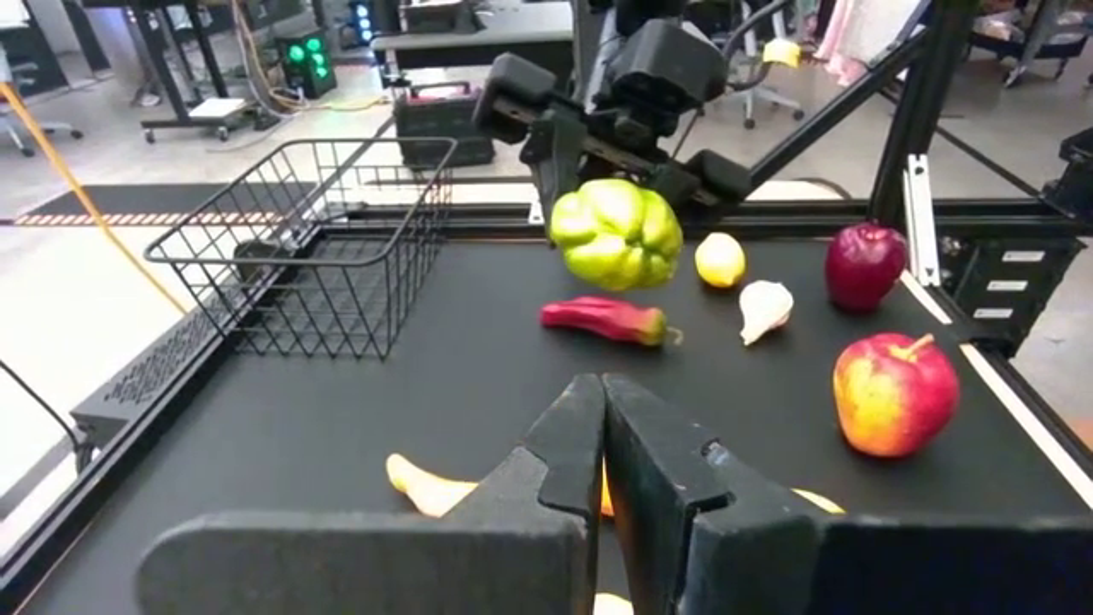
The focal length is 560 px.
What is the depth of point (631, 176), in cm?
39.7
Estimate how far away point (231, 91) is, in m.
4.36
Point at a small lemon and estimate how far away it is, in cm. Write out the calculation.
Position in the image: (719, 255)
Endpoints: (702, 279), (738, 243)
Apparent span = √((738 - 702)² + (279 - 243)²) = 51 px
True span ≈ 5.4 cm
Depth = focal length · true span / apparent span = 560 · 5.4 / 51 = 59.3 cm
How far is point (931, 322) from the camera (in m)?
0.54
